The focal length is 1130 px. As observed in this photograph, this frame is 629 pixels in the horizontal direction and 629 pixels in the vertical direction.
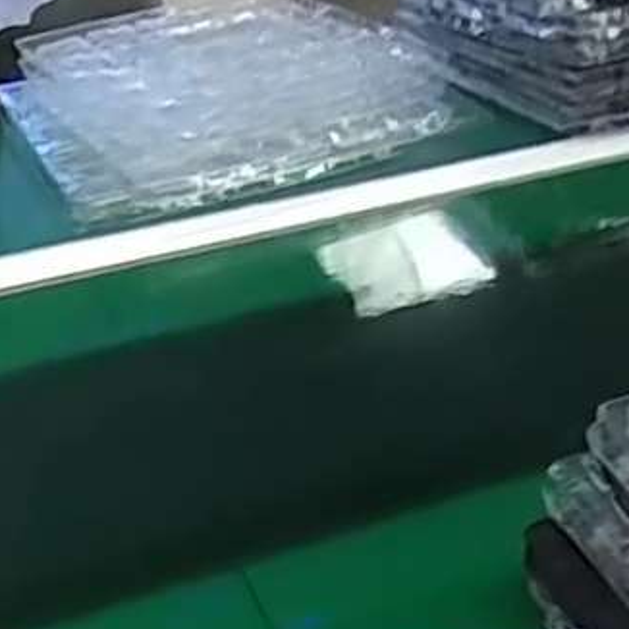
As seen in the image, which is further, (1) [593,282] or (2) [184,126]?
(1) [593,282]

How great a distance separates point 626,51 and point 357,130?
0.748 ft

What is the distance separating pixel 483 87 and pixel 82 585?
0.61 meters

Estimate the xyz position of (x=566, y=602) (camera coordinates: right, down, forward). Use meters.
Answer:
(0.097, 0.111, 0.434)

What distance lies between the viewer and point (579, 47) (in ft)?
3.04

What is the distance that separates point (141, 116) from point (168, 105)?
0.02 metres

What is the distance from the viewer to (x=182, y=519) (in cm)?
113.5

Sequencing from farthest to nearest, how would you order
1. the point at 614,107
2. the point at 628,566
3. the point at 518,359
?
1. the point at 518,359
2. the point at 614,107
3. the point at 628,566

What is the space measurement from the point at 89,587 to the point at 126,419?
0.533ft

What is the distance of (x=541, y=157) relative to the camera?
3.313ft

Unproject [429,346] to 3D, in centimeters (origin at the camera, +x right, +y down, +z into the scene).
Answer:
(11.1, 3.1, 109.6)

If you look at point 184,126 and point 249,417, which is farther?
point 249,417

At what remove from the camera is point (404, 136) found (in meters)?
0.89

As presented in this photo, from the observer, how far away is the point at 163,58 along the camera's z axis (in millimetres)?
1017

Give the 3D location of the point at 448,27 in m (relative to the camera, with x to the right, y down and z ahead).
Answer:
(0.126, -0.270, 1.066)

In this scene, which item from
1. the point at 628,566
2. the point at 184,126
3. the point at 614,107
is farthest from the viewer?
the point at 614,107

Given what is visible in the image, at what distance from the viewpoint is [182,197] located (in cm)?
82.0

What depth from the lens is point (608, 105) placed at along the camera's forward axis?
3.123ft

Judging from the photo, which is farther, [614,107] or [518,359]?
[518,359]

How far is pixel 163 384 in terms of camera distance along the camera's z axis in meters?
1.10

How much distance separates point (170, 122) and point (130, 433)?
0.37 meters

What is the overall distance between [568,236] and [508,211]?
59 millimetres

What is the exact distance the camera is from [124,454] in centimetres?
110.6
